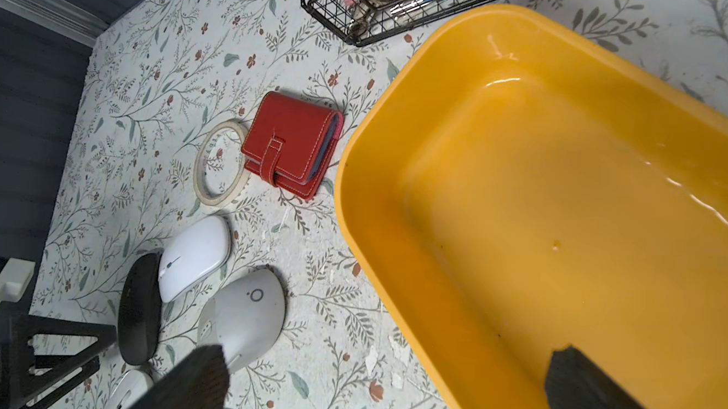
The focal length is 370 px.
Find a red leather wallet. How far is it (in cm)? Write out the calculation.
Pixel: (294, 134)
Opposite edges: (272, 184), (308, 103)
Span in pixels = √((308 − 272)² + (184 − 103)²) = 89 px
True span ≈ 8.0 cm
Distance from the camera = focal length × true span / span in pixels = 370 × 8.0 / 89 = 33.3 cm
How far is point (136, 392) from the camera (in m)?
0.402
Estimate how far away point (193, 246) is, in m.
0.377
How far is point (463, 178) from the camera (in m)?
0.262
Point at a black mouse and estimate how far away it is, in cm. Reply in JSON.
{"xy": [141, 296], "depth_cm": 40.7}
